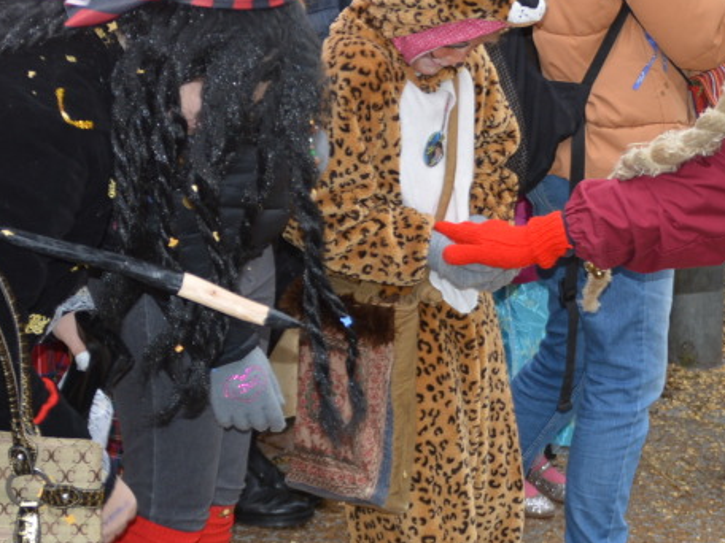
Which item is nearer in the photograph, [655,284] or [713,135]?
[713,135]

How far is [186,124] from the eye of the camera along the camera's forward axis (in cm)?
264

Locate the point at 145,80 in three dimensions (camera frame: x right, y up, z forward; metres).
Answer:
(-0.33, 0.30, 2.59)

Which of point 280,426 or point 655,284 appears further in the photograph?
point 655,284

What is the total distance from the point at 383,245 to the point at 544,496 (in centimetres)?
198

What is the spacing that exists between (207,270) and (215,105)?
0.88 ft

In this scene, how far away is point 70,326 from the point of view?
8.97ft

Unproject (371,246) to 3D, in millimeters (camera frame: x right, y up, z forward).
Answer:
(16, 45, 3017)

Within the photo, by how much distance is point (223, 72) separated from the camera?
2.64 m

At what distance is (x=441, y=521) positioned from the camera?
3234mm

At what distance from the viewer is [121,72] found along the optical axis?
2.58 metres

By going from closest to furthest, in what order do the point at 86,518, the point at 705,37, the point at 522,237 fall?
the point at 86,518, the point at 522,237, the point at 705,37

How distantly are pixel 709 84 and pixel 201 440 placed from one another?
165cm

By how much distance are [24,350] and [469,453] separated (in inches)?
43.7

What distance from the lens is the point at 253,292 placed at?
2.96 m

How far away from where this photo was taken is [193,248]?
8.83 ft

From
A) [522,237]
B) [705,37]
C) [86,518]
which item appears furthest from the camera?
[705,37]

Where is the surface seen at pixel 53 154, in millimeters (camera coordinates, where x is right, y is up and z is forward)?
(-453, 173, 2496)

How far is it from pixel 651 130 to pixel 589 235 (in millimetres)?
967

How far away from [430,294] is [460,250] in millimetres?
262

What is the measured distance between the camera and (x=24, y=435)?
2.38 metres

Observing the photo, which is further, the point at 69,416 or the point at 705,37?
the point at 705,37

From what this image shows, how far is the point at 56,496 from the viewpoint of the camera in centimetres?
240
